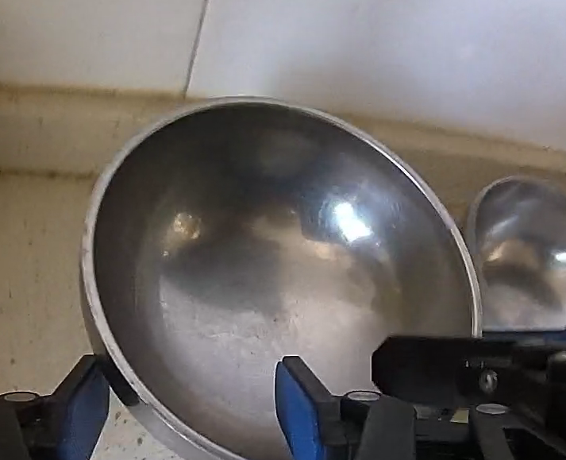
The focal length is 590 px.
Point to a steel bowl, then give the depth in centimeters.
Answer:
(280, 251), 18.0 centimeters

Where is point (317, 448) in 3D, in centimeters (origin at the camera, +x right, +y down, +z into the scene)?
(0.7, 4.2, 11.0)

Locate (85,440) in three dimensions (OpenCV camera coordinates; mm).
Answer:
(-41, 45, 115)

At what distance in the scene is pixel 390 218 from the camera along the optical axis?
0.19 metres

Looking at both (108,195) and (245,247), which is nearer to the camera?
(108,195)

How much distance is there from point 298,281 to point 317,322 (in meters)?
0.01

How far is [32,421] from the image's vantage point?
0.328 feet

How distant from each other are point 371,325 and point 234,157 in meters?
0.07

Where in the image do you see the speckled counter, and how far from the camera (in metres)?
[9,251], 0.244 metres

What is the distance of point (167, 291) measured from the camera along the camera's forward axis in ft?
0.53

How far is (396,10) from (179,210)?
147 millimetres

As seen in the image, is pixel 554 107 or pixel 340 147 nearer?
pixel 340 147

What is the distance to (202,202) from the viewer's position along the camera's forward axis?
6.61 inches

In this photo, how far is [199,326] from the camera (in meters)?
0.16

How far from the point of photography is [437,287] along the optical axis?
0.597 feet

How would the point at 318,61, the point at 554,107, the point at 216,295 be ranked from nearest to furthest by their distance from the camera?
the point at 216,295 < the point at 318,61 < the point at 554,107

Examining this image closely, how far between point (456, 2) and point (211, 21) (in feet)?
0.36

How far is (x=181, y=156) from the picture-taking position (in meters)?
0.16

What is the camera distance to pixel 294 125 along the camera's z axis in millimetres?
175
